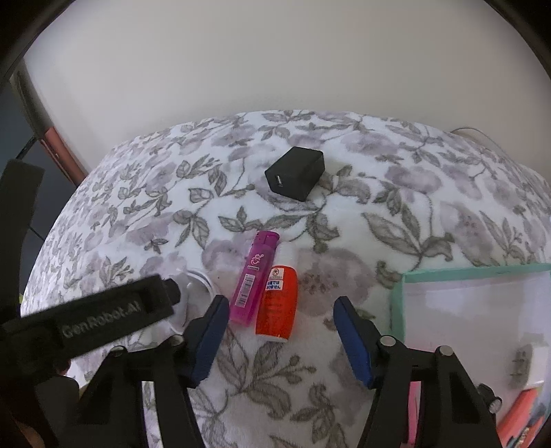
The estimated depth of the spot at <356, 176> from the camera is 8.5 inches.
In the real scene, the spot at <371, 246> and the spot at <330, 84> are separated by 12.2 inches, point to point.
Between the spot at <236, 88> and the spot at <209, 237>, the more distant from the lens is the spot at <236, 88>.
